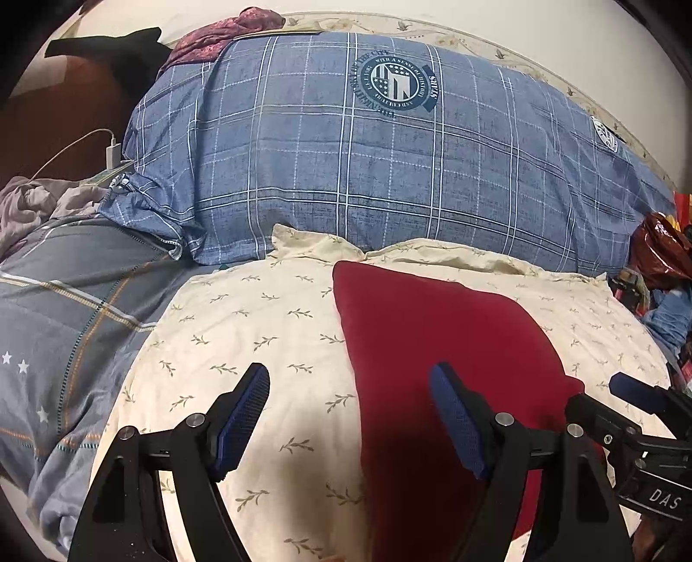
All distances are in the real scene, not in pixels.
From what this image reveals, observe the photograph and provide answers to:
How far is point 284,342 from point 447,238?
0.316 metres

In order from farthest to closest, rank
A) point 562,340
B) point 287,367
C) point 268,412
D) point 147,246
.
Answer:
point 147,246
point 562,340
point 287,367
point 268,412

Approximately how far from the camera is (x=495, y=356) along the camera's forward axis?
17.8 cm

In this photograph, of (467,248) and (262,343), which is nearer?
(262,343)

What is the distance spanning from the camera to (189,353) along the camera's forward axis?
23.0 cm

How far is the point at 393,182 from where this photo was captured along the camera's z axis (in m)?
0.393

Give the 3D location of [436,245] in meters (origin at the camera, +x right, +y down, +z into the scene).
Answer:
(0.140, -0.080, 0.409)

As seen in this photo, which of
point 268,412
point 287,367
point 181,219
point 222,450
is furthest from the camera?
point 181,219

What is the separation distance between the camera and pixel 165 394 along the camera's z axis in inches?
7.41

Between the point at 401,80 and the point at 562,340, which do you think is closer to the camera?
the point at 562,340

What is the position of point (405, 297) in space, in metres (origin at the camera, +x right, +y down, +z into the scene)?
(0.048, 0.002, 0.227)

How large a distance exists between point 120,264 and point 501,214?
61.7 cm

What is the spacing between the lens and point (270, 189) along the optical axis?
0.382m

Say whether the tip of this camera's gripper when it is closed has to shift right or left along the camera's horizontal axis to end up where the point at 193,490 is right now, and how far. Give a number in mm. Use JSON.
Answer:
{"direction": "left", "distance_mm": 38}

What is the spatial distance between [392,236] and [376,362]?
0.288 metres

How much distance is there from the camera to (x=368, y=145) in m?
0.377

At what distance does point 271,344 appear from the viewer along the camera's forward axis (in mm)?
250

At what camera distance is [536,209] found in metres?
0.395

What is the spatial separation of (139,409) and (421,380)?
0.798 feet

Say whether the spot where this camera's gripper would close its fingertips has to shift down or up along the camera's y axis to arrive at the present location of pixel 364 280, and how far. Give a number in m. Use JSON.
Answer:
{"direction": "up", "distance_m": 0.048}

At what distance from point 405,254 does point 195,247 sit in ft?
1.163

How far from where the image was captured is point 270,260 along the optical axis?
376 millimetres

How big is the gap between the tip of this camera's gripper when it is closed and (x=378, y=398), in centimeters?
4.1

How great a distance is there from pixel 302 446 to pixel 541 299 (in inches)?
15.76

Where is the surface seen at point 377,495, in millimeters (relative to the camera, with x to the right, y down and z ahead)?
(16, 107, 113)

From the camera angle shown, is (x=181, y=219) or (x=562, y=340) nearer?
(x=562, y=340)

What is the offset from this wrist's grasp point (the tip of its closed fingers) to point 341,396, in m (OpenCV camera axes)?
(-0.005, 0.045, 0.071)
